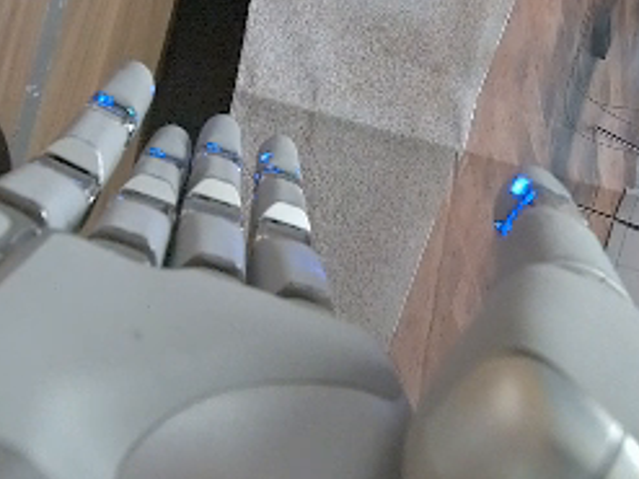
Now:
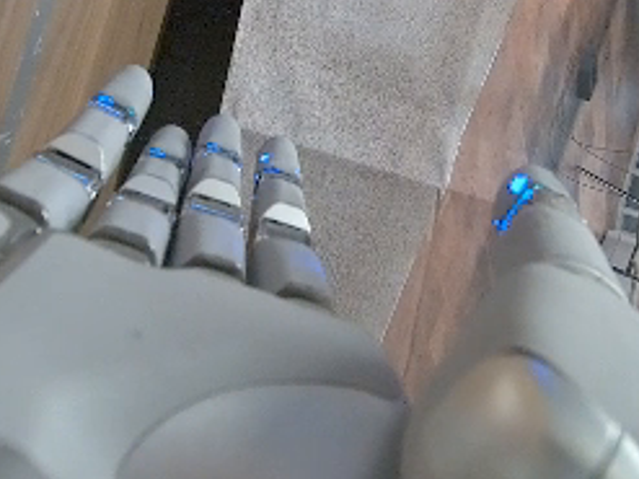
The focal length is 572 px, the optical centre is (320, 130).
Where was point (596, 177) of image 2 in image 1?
[613, 135]
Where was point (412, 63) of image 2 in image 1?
[426, 27]
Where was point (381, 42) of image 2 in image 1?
[394, 8]
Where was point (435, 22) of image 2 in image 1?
out of view
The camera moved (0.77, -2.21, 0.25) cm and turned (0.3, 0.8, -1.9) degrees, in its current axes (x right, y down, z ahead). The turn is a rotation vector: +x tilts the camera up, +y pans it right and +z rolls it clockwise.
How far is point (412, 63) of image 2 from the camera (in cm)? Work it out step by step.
In image 1: (426, 27)
Lens distortion: small, but non-square pixels can throw off triangulation
Depth by eye: about 47.9 cm
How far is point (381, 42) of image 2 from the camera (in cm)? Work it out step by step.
In image 1: (394, 8)
Lens distortion: small, but non-square pixels can throw off triangulation
Depth by eye: about 47.6 cm
